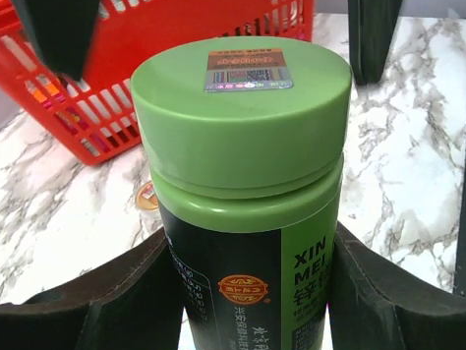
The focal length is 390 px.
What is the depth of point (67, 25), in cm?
11.4
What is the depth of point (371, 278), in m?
0.087
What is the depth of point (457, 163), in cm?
44.8
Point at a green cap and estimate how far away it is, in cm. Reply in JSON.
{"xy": [237, 141], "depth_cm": 7.0}
